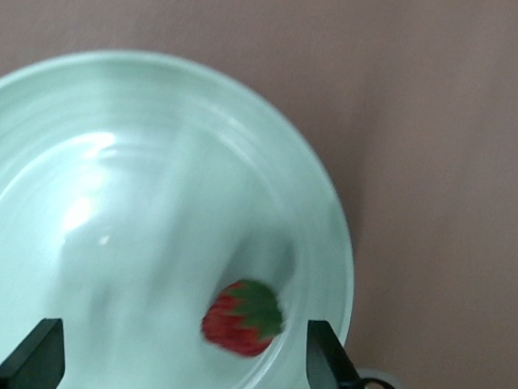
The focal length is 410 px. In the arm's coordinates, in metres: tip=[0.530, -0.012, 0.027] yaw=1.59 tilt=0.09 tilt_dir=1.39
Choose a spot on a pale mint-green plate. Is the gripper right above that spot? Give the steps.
Pale mint-green plate: at (101, 189)
Going straight down, the gripper lands at: (185, 301)
Error right in the picture: about -0.036 m
Error up in the picture: about 0.053 m
Picture right, in the arm's axes = (cos(yaw), sin(yaw)) = (cos(1.59), sin(1.59)) = (-0.019, 1.000)
Picture up, in the arm's axes = (-sin(yaw), cos(yaw)) = (-1.000, -0.019)
Move = error right * picture right + error up * picture up = -0.036 * (-0.019, 1.000) + 0.053 * (-1.000, -0.019) = (-0.052, -0.037) m
Target = tip + move = (0.530, -0.012) + (-0.052, -0.037) = (0.478, -0.049) m
Distance to move = sqrt((-0.052)^2 + (-0.037)^2) = 0.064 m
Lined up (within 0.02 m)? 0.064 >= 0.02, so no
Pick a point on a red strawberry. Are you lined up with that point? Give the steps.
Red strawberry: at (244, 320)
Going straight down, the gripper lands at: (185, 301)
Error right in the picture: about 0.026 m
Error up in the picture: about -0.005 m
Picture right, in the arm's axes = (cos(yaw), sin(yaw)) = (cos(1.59), sin(1.59)) = (-0.019, 1.000)
Picture up, in the arm's axes = (-sin(yaw), cos(yaw)) = (-1.000, -0.019)
Move = error right * picture right + error up * picture up = 0.026 * (-0.019, 1.000) + (-0.005) * (-1.000, -0.019) = (0.005, 0.026) m
Target = tip + move = (0.530, -0.012) + (0.005, 0.026) = (0.535, 0.014) m
Distance to move = sqrt(0.005^2 + 0.026^2) = 0.026 m
Lined up (within 0.02 m)? 0.026 >= 0.02, so no
